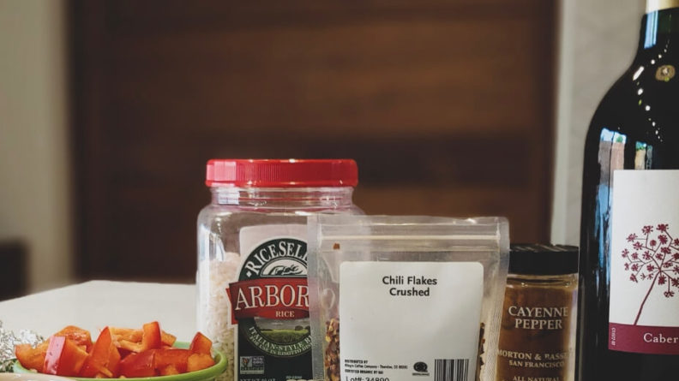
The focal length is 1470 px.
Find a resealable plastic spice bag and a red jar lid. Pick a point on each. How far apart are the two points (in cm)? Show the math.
Resealable plastic spice bag: at (406, 308), depth ≈ 85.7 cm
Red jar lid: at (282, 173), depth ≈ 93.1 cm
Offset across the image ≈ 11.0 cm
Depth offset = 93.1 - 85.7 = 7.4 cm
Distance = √(offset across the image² + depth offset²) = √(11.0² + 7.4²) = 13.3 cm
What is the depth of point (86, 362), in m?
0.862
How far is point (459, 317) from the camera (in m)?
0.857
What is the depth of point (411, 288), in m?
0.858
